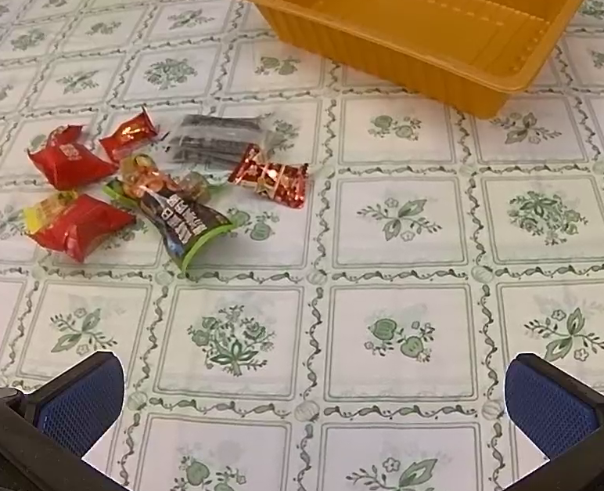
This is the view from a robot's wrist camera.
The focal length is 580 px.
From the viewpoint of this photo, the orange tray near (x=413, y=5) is 52.3 cm away.
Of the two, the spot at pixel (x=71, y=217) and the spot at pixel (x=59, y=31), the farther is the spot at pixel (x=59, y=31).
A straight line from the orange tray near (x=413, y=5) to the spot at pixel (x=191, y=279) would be 34.2 cm long.
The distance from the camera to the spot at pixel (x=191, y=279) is 37.4 cm.
